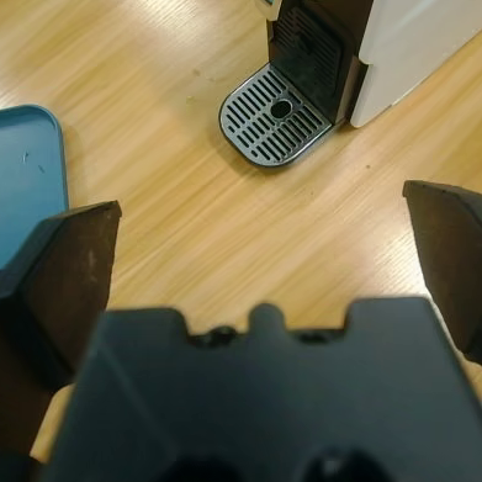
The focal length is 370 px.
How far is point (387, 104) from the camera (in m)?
0.326
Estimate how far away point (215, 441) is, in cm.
4.2
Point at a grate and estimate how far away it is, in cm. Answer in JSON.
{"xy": [270, 123], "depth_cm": 31.6}
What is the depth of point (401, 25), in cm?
21.2
